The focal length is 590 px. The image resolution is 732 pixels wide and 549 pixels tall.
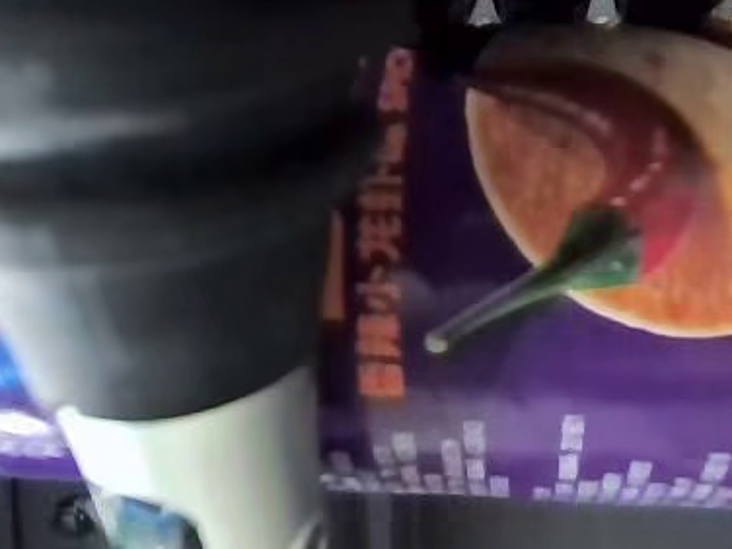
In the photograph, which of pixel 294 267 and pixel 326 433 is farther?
pixel 326 433

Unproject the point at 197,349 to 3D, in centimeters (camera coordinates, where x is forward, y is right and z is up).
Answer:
(6.0, -1.6, -0.7)

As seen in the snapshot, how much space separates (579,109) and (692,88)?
15mm

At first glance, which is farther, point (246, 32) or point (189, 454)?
point (189, 454)

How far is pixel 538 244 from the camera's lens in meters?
0.074

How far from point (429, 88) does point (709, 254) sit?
43 mm

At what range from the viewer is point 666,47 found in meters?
0.077

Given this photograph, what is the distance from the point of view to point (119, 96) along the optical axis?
4.5 centimetres

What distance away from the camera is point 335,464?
0.285ft

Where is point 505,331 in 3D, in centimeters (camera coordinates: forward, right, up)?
(7.5, 1.8, -0.7)

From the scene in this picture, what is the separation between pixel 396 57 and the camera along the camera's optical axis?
83mm

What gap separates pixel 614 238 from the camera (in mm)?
72

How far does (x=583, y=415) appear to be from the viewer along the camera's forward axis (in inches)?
3.00

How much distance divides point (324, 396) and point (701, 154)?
2.32 inches

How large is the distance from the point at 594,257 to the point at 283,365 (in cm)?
4.0

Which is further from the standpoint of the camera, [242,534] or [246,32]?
[242,534]

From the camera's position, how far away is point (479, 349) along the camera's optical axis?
76 millimetres

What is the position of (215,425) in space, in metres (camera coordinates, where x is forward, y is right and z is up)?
(0.065, -0.016, -0.016)

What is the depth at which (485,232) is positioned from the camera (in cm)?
7.5

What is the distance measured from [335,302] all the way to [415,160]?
0.070 ft

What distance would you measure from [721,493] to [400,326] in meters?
0.052
